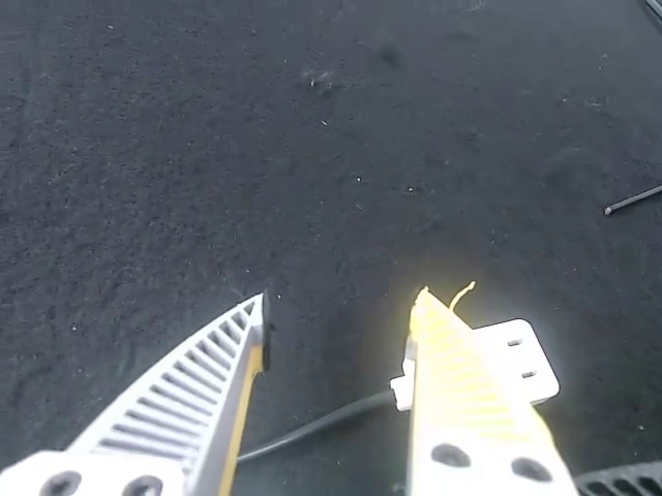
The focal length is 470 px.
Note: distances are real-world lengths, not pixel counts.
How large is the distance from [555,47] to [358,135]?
6.53 inches

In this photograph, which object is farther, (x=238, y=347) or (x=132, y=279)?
(x=132, y=279)

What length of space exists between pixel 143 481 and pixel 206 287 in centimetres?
13.8

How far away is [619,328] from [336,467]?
13.5 cm

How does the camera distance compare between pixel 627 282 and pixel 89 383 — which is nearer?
pixel 89 383

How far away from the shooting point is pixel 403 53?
0.31m

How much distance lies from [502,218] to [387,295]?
7.5 centimetres

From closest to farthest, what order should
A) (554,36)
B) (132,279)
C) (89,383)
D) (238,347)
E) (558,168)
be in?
(238,347) < (89,383) < (132,279) < (558,168) < (554,36)

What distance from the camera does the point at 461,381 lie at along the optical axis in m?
0.09

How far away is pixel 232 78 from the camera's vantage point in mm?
284

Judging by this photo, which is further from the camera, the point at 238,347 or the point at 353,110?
the point at 353,110

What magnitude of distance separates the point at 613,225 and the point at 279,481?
0.20 m

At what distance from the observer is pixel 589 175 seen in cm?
25.4

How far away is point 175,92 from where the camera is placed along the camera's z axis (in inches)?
10.78

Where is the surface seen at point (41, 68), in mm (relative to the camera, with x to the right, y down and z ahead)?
(-165, -103, 281)

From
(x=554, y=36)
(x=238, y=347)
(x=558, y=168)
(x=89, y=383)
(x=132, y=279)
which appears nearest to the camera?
(x=238, y=347)

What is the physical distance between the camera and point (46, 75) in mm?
277

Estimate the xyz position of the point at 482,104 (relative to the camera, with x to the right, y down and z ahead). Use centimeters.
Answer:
(9.8, -8.2, 28.3)

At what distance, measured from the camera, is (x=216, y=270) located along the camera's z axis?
0.687 feet

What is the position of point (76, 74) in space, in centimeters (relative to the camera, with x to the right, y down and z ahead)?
(-14.4, -9.8, 27.9)

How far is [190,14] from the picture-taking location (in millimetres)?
318

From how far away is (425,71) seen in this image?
0.975 feet

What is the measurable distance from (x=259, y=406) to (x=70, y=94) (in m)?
0.21
